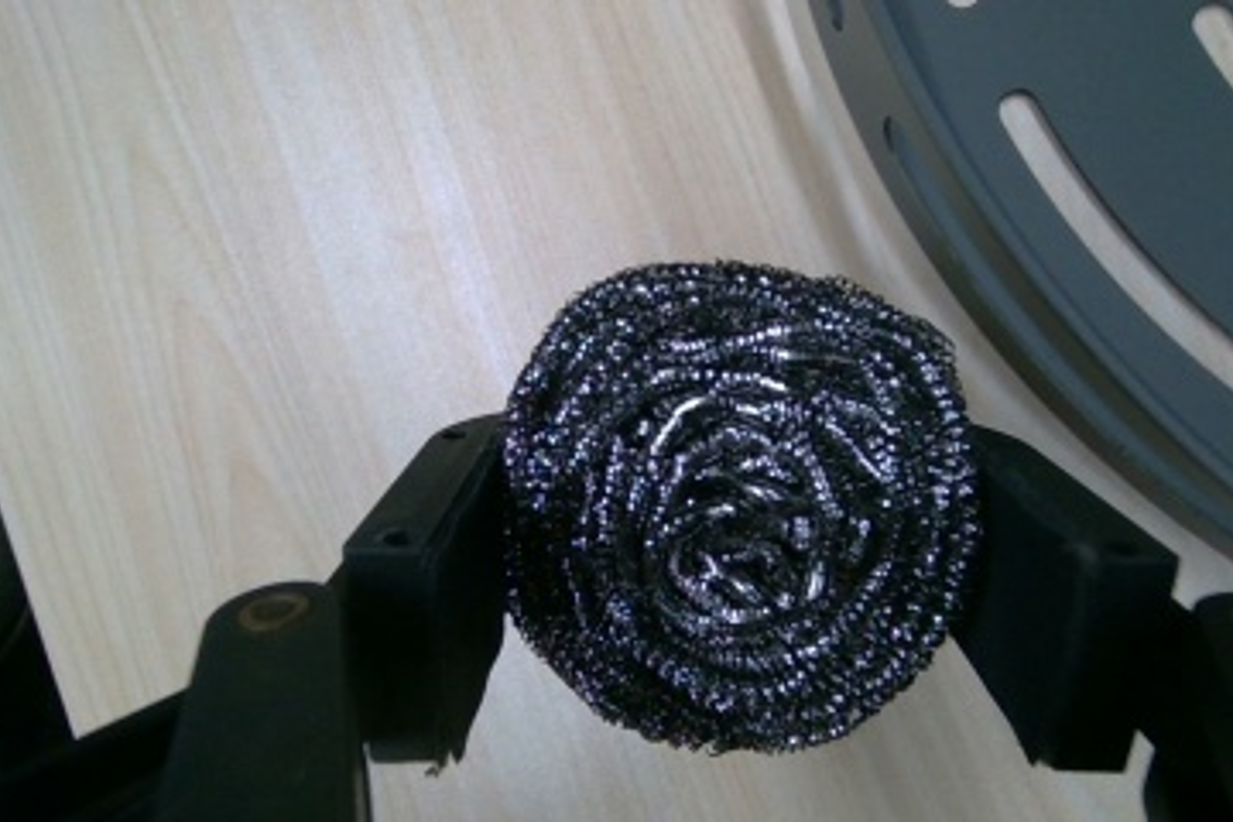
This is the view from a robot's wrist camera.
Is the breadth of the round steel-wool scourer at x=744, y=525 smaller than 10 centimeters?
Yes
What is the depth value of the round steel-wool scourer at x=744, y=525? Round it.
7 centimeters
